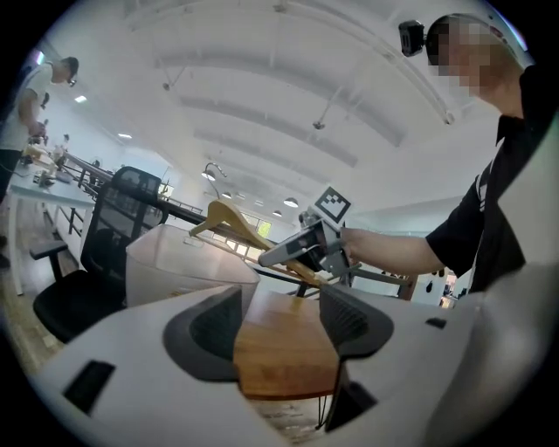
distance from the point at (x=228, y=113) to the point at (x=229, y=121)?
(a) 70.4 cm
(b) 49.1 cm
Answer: (b) 49.1 cm
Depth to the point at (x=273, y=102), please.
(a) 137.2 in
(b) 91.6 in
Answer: (b) 91.6 in
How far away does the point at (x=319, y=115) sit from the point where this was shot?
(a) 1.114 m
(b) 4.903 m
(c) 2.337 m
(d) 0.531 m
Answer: (c) 2.337 m
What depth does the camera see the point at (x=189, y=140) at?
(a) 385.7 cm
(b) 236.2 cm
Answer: (a) 385.7 cm
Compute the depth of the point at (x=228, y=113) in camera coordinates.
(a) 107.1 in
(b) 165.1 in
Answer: (a) 107.1 in
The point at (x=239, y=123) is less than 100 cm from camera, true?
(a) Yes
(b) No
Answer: (b) No
